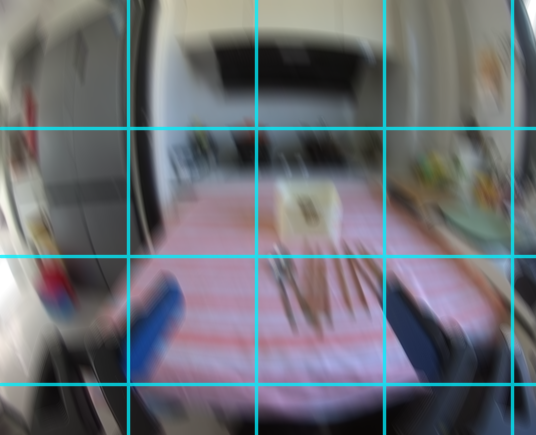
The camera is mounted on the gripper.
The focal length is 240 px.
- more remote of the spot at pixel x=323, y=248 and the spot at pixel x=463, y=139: the spot at pixel x=463, y=139
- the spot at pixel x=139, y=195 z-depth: 101.9 centimetres
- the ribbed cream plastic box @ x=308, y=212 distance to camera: 59.5 centimetres
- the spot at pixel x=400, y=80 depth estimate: 103.6 centimetres
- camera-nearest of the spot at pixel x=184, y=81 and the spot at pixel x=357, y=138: the spot at pixel x=184, y=81
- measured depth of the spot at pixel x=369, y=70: 132.8 centimetres
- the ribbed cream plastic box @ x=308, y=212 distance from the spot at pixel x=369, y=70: 141.7 centimetres
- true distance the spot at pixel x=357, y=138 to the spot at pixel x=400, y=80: 56.2 centimetres
